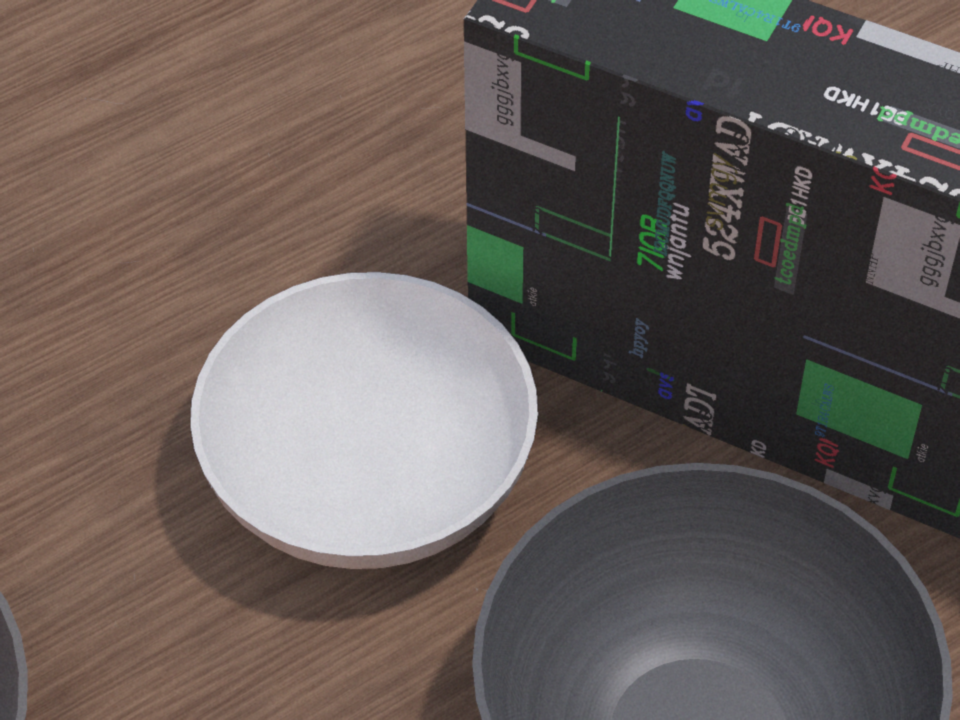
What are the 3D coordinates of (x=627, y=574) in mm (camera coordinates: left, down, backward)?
(-54, 79, -841)

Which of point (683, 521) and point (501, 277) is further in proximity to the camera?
point (501, 277)

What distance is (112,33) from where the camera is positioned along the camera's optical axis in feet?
3.407

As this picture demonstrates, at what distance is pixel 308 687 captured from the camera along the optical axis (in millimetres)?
840

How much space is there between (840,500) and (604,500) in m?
0.115

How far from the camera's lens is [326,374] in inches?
35.91

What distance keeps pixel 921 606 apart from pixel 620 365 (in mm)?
166

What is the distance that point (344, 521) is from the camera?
87.7 centimetres

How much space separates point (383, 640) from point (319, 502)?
0.064 metres

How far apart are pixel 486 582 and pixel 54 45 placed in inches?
13.51

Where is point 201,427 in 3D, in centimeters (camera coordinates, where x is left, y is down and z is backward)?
(10.5, 2.5, -86.2)

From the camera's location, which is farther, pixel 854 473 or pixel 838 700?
pixel 854 473

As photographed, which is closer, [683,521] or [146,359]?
[683,521]

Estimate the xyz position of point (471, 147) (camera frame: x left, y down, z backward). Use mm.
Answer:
(3, -78, -839)

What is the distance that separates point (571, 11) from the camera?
2.586 ft

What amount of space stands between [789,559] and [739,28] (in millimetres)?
195

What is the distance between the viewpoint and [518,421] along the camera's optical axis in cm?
87.6

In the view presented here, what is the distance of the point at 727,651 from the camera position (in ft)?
2.762

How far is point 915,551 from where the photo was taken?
87.3 cm

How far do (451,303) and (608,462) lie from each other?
0.288ft

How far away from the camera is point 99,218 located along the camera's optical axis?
974 mm
